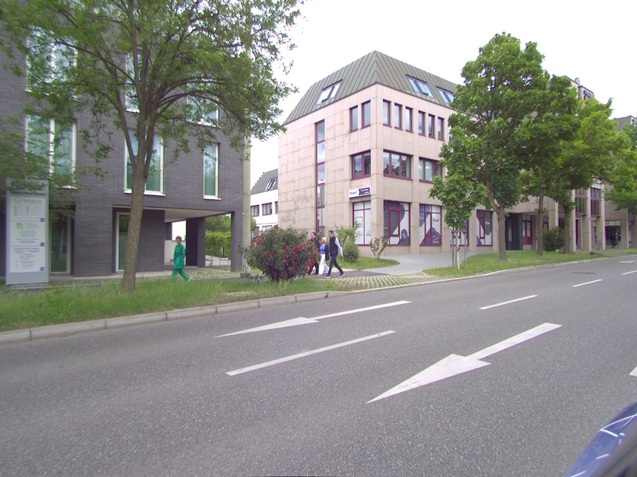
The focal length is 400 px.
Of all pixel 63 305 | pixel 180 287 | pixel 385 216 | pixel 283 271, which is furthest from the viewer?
pixel 385 216

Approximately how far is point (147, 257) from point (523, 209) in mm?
33162

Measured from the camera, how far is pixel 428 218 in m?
29.9

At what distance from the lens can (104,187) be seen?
15.9 meters

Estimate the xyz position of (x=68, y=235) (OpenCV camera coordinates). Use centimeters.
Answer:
(-1078, -11, 1646)

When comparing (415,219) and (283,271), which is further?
(415,219)

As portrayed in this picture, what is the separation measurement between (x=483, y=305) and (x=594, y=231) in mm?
39350

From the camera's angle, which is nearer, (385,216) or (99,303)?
(99,303)

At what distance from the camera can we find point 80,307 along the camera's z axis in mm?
6524

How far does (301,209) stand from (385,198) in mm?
8347

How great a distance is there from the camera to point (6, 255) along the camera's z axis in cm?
1053

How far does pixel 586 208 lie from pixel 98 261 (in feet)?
138

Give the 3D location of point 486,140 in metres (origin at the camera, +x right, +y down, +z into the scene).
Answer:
(8.65, -4.86, 20.90)

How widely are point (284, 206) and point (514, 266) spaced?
21.4 metres

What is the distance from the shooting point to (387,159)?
30859 millimetres

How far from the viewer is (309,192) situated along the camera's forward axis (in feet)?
105

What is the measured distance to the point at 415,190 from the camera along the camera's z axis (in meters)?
28.4

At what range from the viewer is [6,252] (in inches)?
417

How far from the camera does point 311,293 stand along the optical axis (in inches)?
362

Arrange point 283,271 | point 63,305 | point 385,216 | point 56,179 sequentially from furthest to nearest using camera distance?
1. point 385,216
2. point 56,179
3. point 283,271
4. point 63,305

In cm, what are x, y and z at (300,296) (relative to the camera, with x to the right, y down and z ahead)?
(-41, 126, 894)

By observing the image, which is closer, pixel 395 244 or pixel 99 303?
pixel 99 303

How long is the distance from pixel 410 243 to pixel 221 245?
14.9 metres
